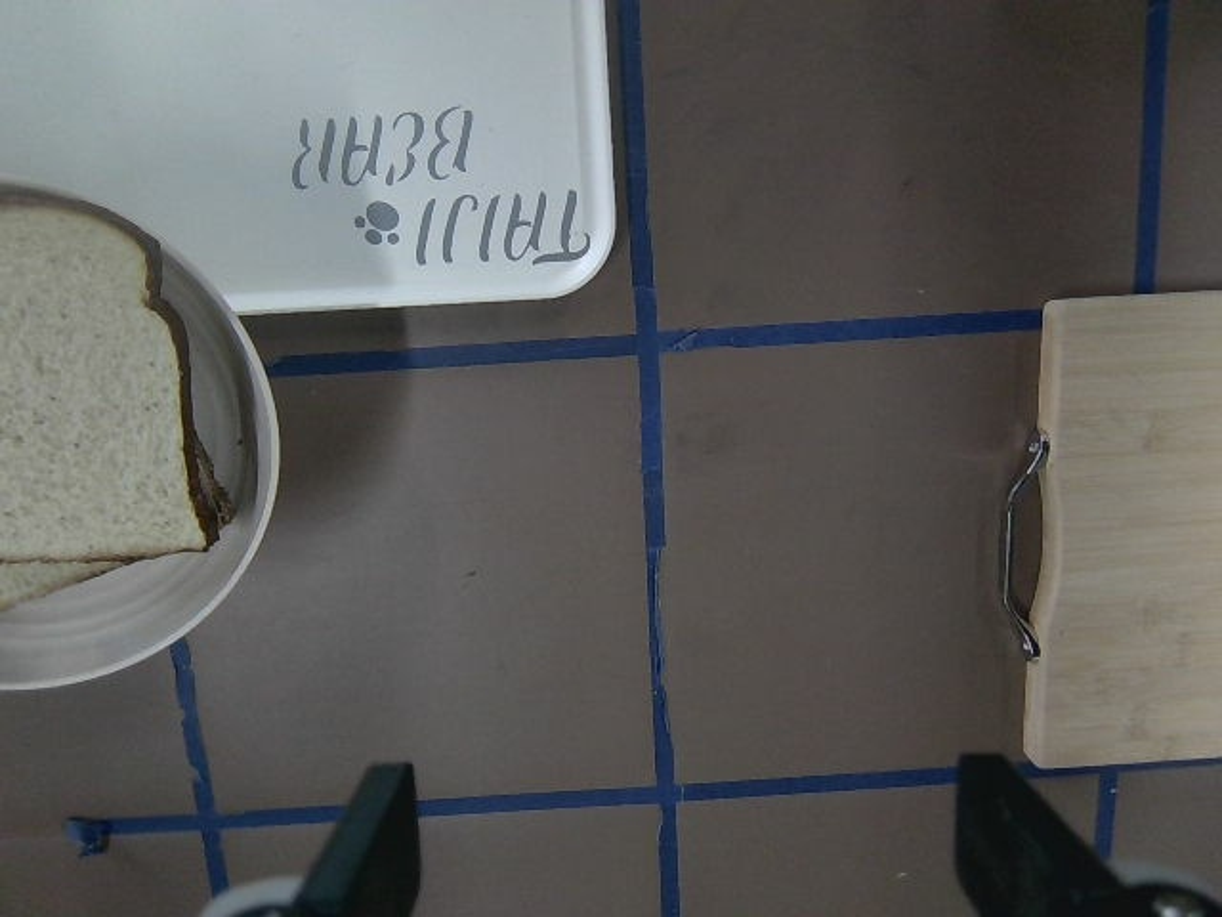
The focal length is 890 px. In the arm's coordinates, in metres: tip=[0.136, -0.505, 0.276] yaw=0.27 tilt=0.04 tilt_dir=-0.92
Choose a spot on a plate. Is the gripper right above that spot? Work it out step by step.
Plate: pixel (96, 629)
Spot straight below the gripper: (632, 491)
Gap right in the image ≈ -0.252 m
Gap up in the image ≈ -0.053 m
Image right, in the arm's axes = (cos(yaw), sin(yaw)) = (cos(0.27), sin(0.27)) = (0.964, 0.267)
Image up, in the arm's axes = (-sin(yaw), cos(yaw)) = (-0.267, 0.964)
Move = gap right * image right + gap up * image up = -0.252 * (0.964, 0.267) + (-0.053) * (-0.267, 0.964) = (-0.229, -0.118) m
Target = tip + move = (0.136, -0.505) + (-0.229, -0.118) = (-0.093, -0.623) m
Distance to move = sqrt((-0.229)^2 + (-0.118)^2) = 0.258 m
Lined up (within 0.02 m)? 0.258 >= 0.02, so no
